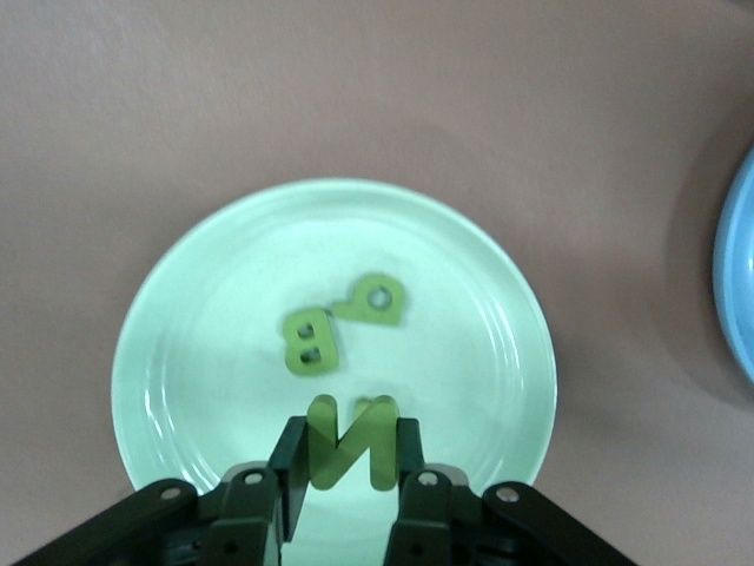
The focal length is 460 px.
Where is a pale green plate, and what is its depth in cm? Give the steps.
Location: (207, 394)
Opposite edges: (120, 336), (548, 336)
Apparent size = 548 - 120 = 428 px
Real size ≈ 18.4 cm
Distance = focal length * real size / apparent size = 460 * 18.4 / 428 = 19.8 cm
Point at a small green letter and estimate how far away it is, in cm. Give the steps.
Location: (378, 294)
Opposite edges: (365, 320), (372, 274)
Apparent size = sqrt((372 - 365)^2 + (320 - 274)^2) = 47 px
Real size ≈ 2.2 cm
Distance = focal length * real size / apparent size = 460 * 2.2 / 47 = 21.5 cm
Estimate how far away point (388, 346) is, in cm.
22.3
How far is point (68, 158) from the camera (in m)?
0.204
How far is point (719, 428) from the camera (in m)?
0.249
